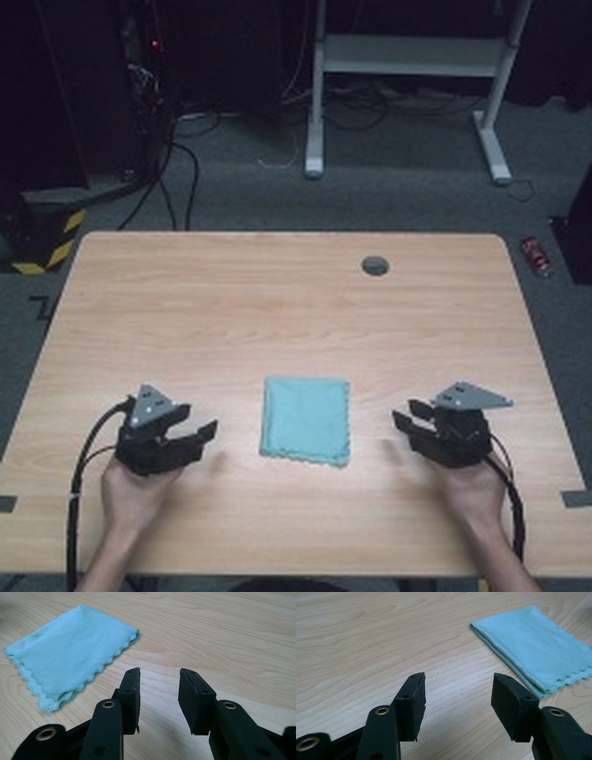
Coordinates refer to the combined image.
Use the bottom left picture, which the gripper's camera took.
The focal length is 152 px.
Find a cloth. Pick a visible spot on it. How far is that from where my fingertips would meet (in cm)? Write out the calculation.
Where the fingertips would meet: pixel (159, 684), depth ≈ 11.2 cm
Cloth: pixel (70, 651), depth ≈ 18.5 cm
Forward = object depth - fingertip depth = 18.5 - 11.2 = 7.3 cm
Right of the fingertips ≈ -10.4 cm
Down from the fingertips ≈ -3.6 cm
Distance = √(forward² + right² + down²) = √(7.3² + (-10.4)² + (-3.6)²) = 13.2 cm
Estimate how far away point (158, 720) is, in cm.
12.9
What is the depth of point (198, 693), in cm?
7.1
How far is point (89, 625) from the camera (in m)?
0.213
